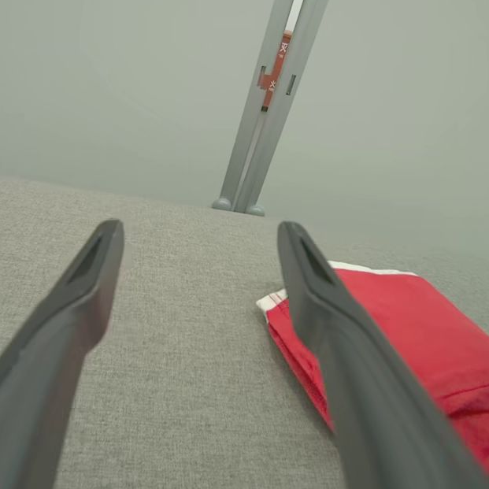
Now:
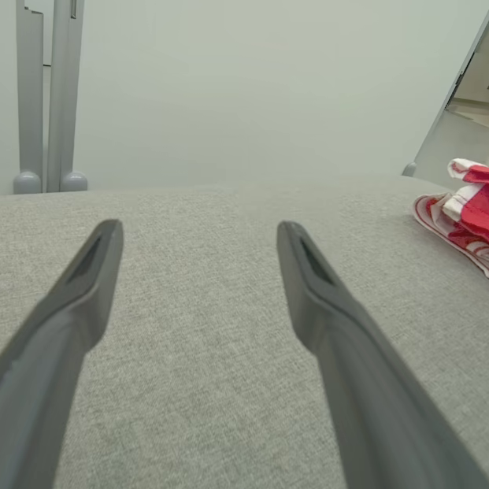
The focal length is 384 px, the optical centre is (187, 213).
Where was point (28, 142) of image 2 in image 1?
[230, 178]
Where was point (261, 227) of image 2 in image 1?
[418, 273]
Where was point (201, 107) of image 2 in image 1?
[373, 172]
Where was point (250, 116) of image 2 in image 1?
[417, 186]
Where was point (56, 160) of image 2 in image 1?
[246, 194]
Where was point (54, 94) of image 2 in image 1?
[259, 146]
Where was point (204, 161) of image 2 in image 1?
[365, 218]
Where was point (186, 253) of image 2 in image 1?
hidden
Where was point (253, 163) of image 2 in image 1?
[411, 229]
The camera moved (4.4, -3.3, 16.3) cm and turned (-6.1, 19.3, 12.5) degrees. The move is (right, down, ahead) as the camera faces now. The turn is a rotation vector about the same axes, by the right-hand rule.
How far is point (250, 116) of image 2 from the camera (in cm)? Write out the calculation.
Same point in image 1: (417, 186)
Lens distortion: small
Without the rotation = (417, 186) rotated by (6.1, -19.3, -12.5) degrees = (255, 119)
Disparity in x = 255 - 250 = 5 px, too small to triangulate
Depth ≈ 70.3 cm
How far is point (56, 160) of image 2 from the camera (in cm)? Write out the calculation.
Same point in image 1: (246, 194)
Lens distortion: small
Without the rotation = (246, 194) rotated by (6.1, -19.3, -12.5) degrees = (106, 154)
Disparity in x = 106 - 56 = 50 px
Pixels from centre = 106 - 187 = -81 px
Depth = (focal length * move right - pixels from centre * move ahead) / disparity = (384 * 4.4 - (-81) * 16.3) / 50 = (1689.6 - (-1320.3)) / 50 = 3009.9 / 50 = 60.2 cm
